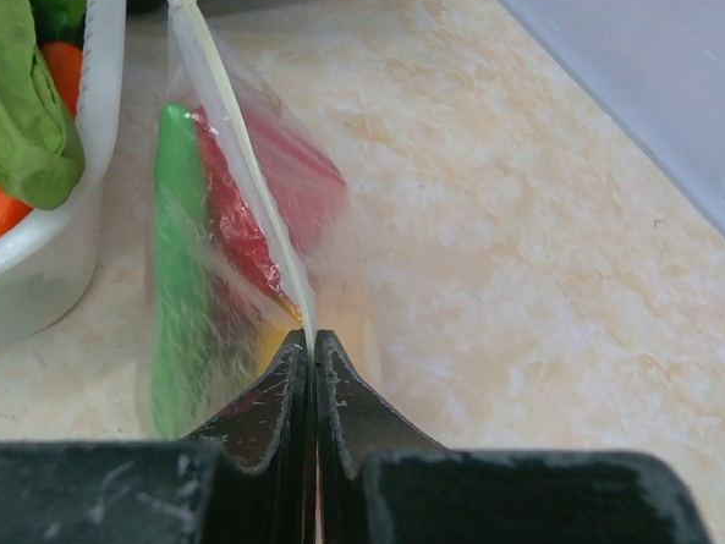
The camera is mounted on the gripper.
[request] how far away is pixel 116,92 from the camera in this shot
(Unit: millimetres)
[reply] 252
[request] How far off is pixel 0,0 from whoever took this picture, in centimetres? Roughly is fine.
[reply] 24
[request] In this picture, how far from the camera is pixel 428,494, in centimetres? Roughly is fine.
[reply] 3
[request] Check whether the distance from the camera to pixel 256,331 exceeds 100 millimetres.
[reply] Yes.
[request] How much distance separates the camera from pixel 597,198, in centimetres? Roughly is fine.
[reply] 51
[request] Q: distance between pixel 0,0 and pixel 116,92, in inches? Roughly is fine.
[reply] 3
